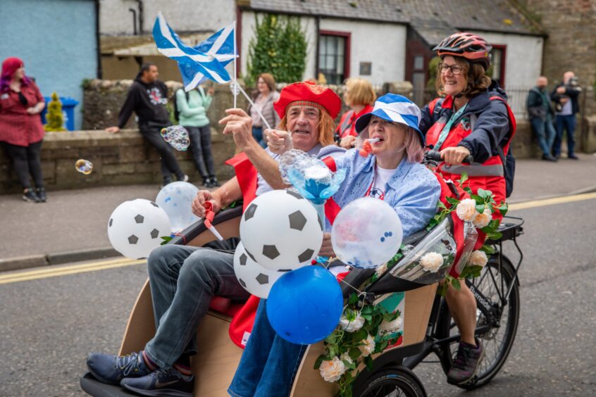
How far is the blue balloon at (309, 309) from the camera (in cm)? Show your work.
Edge pixels: (306, 265), (306, 345)
True size ≈ 28.5 cm
Size in pixels = 345 − 265 = 80 px
Focal length ≈ 690 px
Distance from the camera = focal length × true size ÷ size in pixels = 690 × 28.5 ÷ 80 = 245.8 cm
